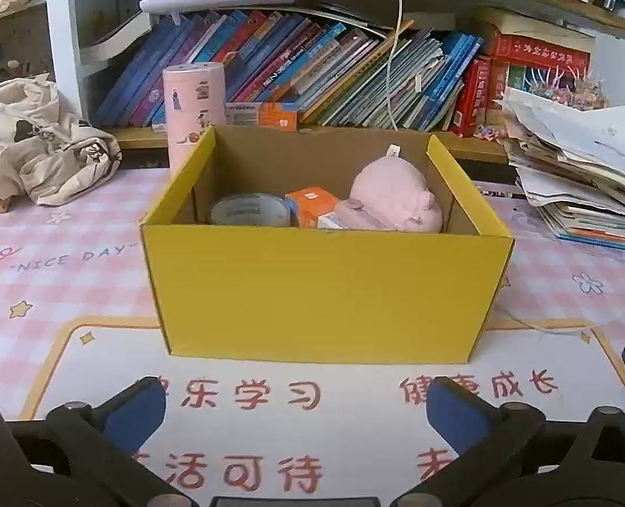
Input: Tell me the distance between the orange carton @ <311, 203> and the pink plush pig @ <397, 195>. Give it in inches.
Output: 3 in.
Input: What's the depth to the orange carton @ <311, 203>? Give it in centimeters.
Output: 42 cm.
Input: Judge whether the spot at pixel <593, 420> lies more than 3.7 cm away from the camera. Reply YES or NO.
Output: YES.
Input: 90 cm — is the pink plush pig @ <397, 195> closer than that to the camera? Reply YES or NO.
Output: YES.
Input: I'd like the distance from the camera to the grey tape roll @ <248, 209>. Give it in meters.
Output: 0.46 m.
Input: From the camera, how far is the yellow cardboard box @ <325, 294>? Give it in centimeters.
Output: 28 cm.
